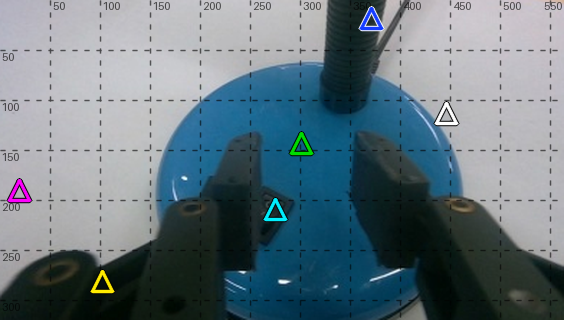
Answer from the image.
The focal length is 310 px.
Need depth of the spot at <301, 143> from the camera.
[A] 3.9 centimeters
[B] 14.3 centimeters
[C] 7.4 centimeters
[B] 14.3 centimeters
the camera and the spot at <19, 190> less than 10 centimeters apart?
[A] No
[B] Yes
[A] No
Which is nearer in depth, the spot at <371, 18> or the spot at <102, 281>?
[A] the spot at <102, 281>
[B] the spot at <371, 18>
[A] the spot at <102, 281>
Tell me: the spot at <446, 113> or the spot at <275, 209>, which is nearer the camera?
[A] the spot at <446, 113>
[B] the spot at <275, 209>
[B] the spot at <275, 209>
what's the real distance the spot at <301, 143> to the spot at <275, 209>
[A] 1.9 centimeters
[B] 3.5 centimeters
[B] 3.5 centimeters
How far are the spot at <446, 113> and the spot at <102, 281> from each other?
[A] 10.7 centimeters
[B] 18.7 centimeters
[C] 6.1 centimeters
[B] 18.7 centimeters
